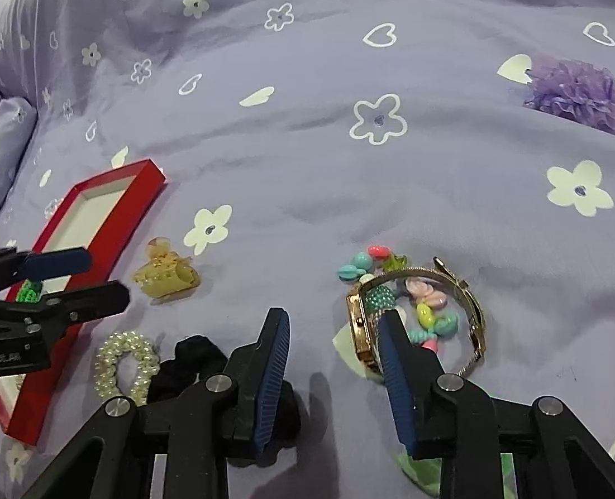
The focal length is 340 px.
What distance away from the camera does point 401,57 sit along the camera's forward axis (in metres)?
0.274

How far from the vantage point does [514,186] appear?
6.55 inches

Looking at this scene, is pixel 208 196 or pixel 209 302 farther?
pixel 208 196

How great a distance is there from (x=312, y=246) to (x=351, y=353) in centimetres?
6.8

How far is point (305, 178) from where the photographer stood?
231 mm

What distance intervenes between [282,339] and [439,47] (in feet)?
0.964

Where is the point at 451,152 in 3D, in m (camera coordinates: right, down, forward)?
(0.089, -0.060, 0.195)

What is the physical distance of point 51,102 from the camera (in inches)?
22.08

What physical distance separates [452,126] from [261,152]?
5.82 inches

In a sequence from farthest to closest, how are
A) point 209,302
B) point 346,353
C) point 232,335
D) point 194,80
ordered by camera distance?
point 194,80 → point 209,302 → point 232,335 → point 346,353

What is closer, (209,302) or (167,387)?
(167,387)

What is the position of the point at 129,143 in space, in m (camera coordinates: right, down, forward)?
(-0.252, -0.144, 0.419)

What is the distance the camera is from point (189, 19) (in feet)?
1.311

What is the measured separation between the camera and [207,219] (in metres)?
0.253

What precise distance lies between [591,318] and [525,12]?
0.322 metres

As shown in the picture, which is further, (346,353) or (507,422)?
(346,353)

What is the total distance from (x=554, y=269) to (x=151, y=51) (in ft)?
1.884

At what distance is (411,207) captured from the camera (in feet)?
0.610

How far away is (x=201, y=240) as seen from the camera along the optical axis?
24.2 cm

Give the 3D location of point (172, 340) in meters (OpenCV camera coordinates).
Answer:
(-0.085, 0.058, 0.200)

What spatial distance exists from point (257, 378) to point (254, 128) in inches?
9.83

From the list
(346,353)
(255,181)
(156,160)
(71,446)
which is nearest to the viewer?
(71,446)

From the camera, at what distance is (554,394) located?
107mm
